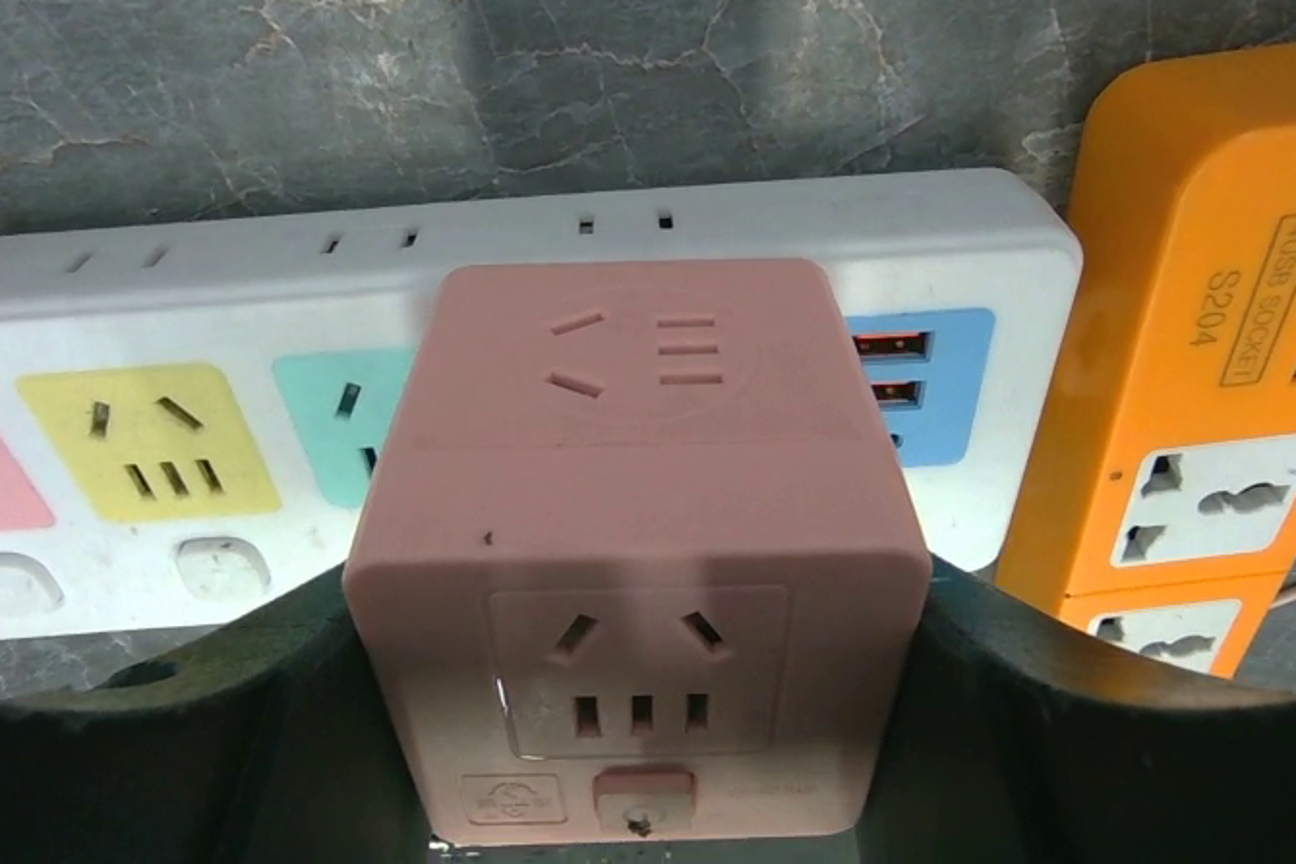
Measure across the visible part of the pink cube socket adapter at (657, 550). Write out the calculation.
Real size ≈ 5.7 cm
Edges: (348, 561), (924, 542)
Size in pixels = √((924 - 348)² + (561 - 542)²) = 576 px
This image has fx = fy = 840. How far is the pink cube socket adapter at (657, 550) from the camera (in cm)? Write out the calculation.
Depth = focal length · real size / size in pixels = 840 · 5.7 / 576 = 8.3 cm
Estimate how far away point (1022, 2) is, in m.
0.134
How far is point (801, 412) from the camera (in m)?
0.096
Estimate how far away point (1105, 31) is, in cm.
13.8
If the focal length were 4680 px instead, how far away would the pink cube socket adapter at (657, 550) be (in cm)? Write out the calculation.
Depth = focal length · real size / size in pixels = 4680 · 5.7 / 576 = 46.3 cm
